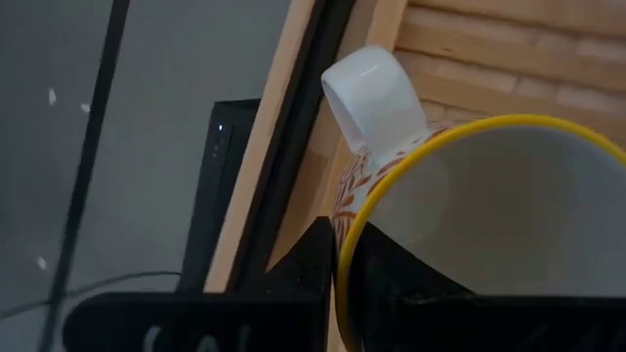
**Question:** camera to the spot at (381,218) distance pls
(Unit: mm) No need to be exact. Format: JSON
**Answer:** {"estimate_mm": 141}

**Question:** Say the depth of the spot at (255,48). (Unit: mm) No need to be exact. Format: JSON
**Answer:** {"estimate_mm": 1008}

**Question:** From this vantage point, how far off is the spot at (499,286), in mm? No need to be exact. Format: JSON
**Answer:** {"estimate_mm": 132}

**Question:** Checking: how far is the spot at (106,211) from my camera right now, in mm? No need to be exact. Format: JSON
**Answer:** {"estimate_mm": 1160}

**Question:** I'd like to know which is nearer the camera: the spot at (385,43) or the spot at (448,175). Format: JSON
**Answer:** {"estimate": "spot at (448,175)"}

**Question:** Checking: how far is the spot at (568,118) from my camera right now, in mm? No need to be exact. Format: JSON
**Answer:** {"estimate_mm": 179}

